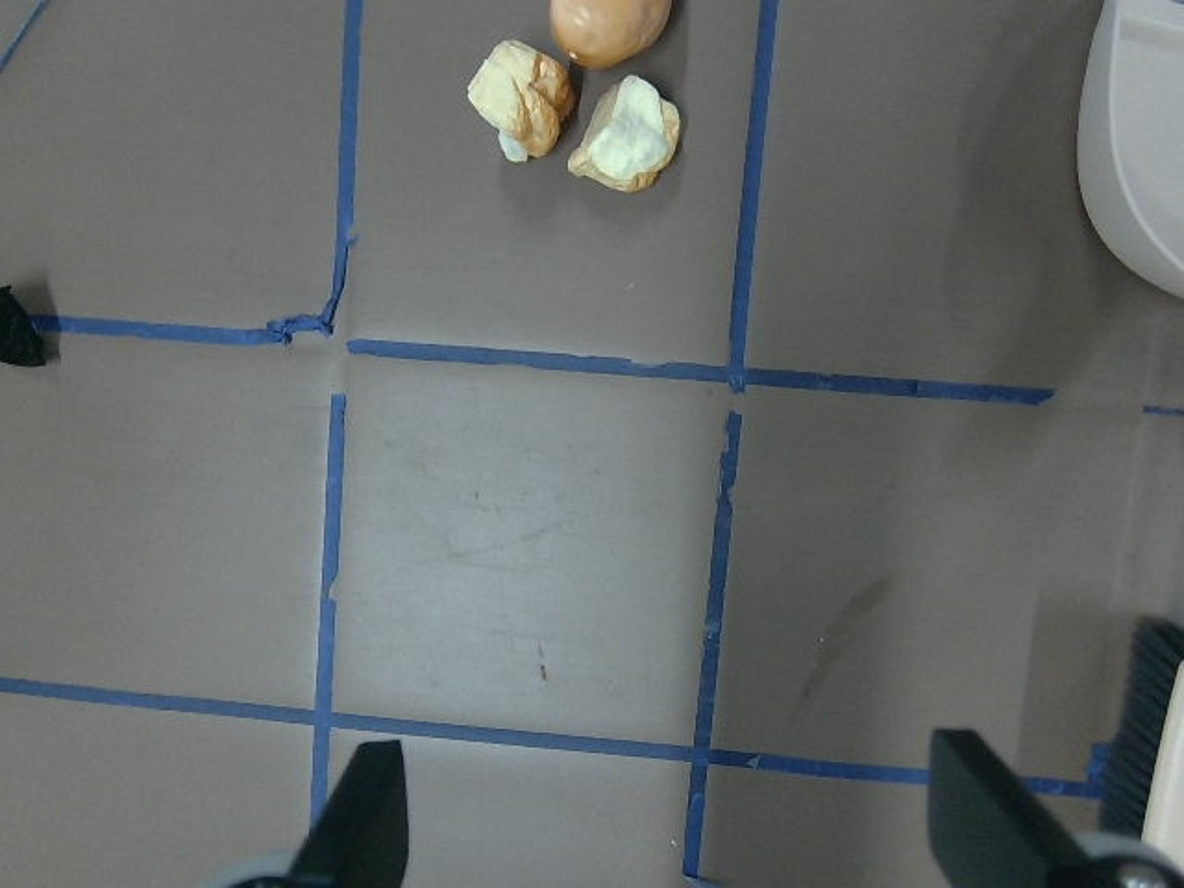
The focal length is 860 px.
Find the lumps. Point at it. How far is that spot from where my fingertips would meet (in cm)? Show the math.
Where the fingertips would meet: at (663, 755), depth ≈ 16.0 cm
Lumps: at (526, 97), depth ≈ 46.1 cm
Forward = object depth − fingertip depth = 46.1 − 16.0 = 30.1 cm
Right of the fingertips ≈ -5.0 cm
Down from the fingertips ≈ -24.6 cm
Distance = √(forward² + right² + down²) = √(30.1² + (-5.0)² + (-24.6)²) = 39.2 cm
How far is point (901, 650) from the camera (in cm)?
52.3
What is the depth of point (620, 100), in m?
0.465
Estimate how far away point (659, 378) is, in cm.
51.4
